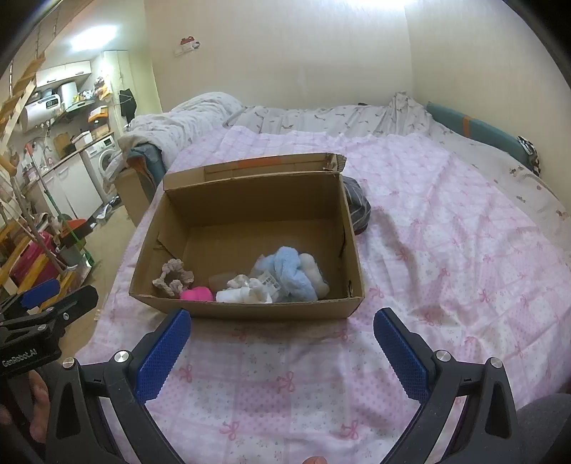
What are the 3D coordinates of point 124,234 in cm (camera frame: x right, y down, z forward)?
(-132.4, -11.0, 148.2)

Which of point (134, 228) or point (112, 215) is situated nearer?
point (134, 228)

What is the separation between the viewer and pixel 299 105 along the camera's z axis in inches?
56.33

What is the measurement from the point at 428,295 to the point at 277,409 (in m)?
0.256

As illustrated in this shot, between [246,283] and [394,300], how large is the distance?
0.705ft

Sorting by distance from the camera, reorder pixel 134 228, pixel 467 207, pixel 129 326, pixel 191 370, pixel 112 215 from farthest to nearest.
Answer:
pixel 112 215
pixel 134 228
pixel 467 207
pixel 129 326
pixel 191 370

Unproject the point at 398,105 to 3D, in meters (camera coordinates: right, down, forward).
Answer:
(0.824, -1.019, 1.168)

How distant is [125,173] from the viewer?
749 millimetres

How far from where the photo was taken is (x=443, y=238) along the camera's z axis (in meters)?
0.332

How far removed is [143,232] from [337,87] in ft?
5.388

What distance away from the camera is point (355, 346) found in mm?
232

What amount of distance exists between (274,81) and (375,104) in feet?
2.654

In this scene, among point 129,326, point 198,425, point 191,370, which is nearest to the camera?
point 198,425

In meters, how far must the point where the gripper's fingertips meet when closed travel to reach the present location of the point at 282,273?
0.130

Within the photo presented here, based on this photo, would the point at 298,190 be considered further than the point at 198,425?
Yes

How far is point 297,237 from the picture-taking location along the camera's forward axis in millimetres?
363

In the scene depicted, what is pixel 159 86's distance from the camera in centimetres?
124.9

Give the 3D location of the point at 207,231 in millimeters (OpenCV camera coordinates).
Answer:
(-142, -30, 392)

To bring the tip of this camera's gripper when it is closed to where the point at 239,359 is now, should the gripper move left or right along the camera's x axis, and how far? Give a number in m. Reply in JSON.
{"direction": "left", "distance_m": 0.055}

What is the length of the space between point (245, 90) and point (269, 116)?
0.618 metres

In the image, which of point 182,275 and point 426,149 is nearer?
point 182,275

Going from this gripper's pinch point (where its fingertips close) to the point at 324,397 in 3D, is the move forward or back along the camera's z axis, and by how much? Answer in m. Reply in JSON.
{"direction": "forward", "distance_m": 0.062}

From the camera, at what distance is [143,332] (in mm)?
260

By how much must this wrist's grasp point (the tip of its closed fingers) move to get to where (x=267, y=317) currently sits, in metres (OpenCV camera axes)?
(-0.021, 0.047, 0.126)

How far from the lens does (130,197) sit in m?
0.849

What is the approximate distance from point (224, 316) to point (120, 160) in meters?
0.935

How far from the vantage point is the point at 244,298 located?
0.838ft
